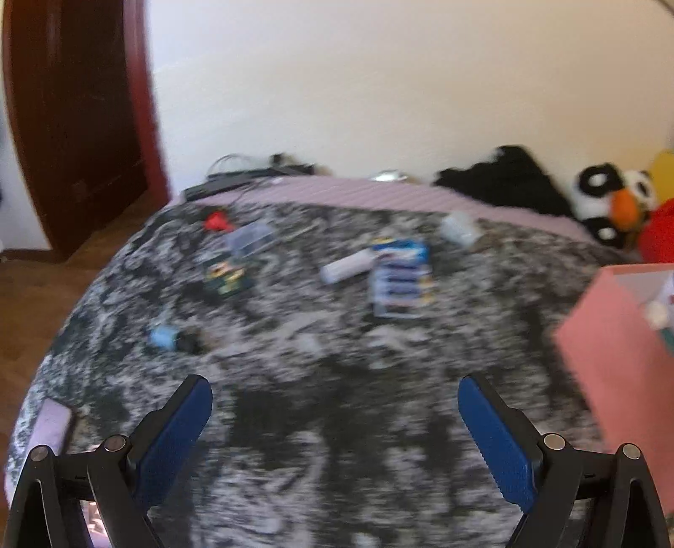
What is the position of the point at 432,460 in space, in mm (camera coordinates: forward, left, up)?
(215, -98, -174)

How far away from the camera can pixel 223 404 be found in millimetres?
254

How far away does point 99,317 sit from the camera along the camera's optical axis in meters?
0.325

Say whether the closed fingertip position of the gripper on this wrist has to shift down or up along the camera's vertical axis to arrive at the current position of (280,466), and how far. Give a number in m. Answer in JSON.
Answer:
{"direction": "down", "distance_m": 0.136}

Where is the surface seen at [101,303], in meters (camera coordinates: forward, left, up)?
(0.346, 0.391, -0.037)

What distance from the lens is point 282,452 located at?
0.222m

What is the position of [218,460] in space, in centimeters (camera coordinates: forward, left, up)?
(20.7, 10.8, -17.2)

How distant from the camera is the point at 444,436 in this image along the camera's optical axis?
233 mm

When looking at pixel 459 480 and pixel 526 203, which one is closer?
pixel 459 480

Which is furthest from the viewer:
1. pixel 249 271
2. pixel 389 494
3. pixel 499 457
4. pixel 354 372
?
pixel 249 271

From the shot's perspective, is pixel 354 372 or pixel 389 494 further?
pixel 354 372

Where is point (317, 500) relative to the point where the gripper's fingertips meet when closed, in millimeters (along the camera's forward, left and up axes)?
(56, 12, -159)

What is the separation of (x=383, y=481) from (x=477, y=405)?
0.180 m

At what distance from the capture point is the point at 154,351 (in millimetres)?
293

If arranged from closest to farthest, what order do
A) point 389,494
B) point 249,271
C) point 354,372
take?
point 389,494
point 354,372
point 249,271

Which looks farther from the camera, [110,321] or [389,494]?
[110,321]

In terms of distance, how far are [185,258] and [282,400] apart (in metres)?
0.315

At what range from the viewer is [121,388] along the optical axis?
0.810 feet

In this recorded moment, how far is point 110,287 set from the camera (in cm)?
37.6

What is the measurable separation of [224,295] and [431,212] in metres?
0.391

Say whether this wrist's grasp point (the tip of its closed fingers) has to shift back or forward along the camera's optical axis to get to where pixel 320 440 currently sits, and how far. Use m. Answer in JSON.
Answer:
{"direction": "forward", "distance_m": 0.103}

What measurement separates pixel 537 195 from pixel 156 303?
766mm

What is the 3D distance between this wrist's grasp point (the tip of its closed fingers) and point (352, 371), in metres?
0.179

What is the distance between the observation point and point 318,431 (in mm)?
241

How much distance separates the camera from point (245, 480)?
196mm

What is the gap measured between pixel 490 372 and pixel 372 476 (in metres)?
0.181

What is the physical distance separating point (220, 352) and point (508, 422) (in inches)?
12.02
